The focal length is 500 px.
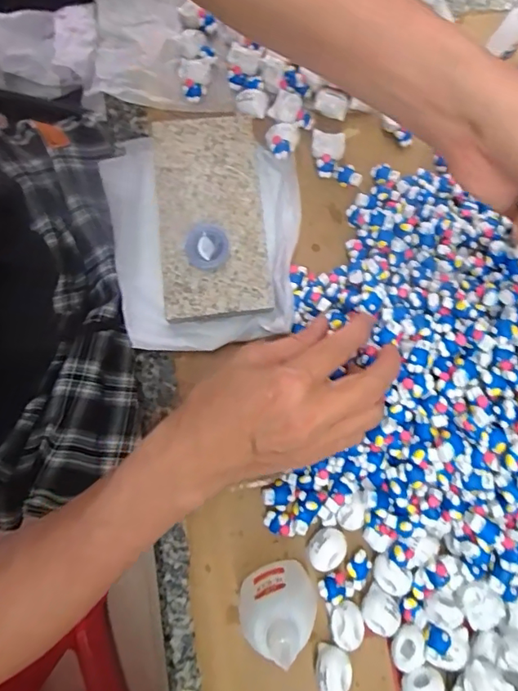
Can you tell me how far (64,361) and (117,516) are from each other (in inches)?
8.43

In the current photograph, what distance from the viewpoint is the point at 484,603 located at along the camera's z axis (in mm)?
322

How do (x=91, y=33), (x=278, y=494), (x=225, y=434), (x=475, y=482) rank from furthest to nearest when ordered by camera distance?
(x=91, y=33) → (x=278, y=494) → (x=475, y=482) → (x=225, y=434)

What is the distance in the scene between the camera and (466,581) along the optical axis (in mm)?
329

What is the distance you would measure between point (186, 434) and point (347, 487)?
11.6 cm

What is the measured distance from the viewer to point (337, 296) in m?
0.347

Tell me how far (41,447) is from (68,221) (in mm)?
219

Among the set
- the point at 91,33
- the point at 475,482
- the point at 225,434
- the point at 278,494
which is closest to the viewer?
the point at 225,434

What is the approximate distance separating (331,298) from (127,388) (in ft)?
0.817

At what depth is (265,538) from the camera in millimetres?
355

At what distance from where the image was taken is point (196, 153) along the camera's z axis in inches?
14.06

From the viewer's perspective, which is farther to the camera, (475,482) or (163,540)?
(163,540)

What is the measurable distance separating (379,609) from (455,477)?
3.72 inches

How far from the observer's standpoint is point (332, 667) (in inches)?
13.03

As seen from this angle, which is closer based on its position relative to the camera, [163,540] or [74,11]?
[163,540]

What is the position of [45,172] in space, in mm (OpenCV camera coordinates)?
(-216, -180, 510)

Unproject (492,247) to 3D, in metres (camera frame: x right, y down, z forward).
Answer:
(0.160, -0.069, 0.324)

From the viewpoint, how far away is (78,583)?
0.308 metres

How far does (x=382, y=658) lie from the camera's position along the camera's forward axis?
13.86 inches

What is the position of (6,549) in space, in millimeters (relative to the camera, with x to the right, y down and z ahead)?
(-146, 114, 331)

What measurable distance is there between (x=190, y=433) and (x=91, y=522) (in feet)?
0.241

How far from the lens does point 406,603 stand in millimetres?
339

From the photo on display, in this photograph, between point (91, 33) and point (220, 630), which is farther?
point (91, 33)
